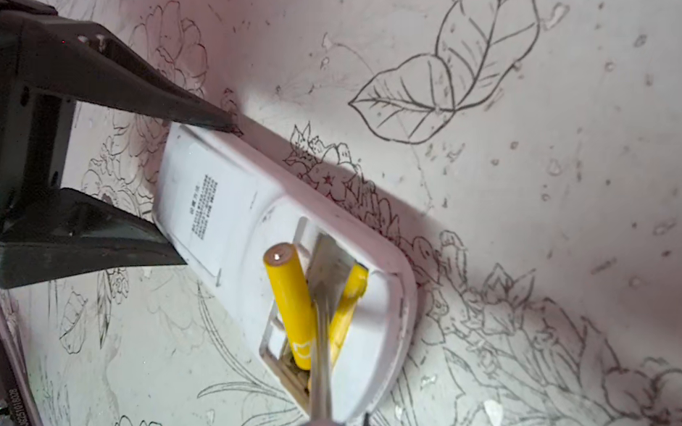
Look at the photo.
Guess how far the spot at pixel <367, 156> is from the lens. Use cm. 16.3 cm.
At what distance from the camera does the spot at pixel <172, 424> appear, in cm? 24.3 cm.
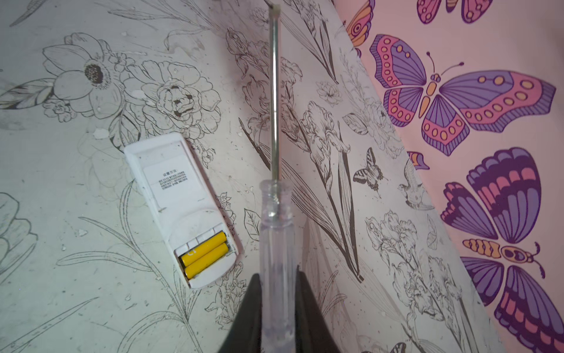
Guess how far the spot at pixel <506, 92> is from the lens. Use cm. 34.4 cm.
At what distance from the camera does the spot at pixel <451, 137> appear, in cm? 41.5 cm.
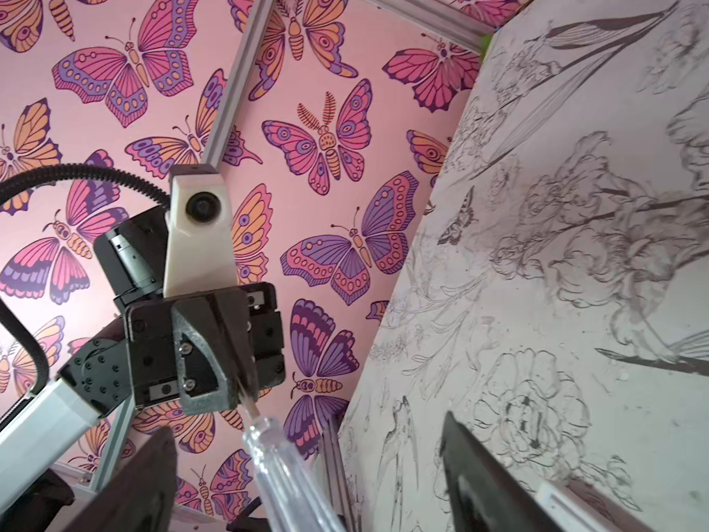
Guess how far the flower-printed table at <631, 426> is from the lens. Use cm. 22.6 cm.
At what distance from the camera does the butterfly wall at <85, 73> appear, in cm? 56.2 cm.
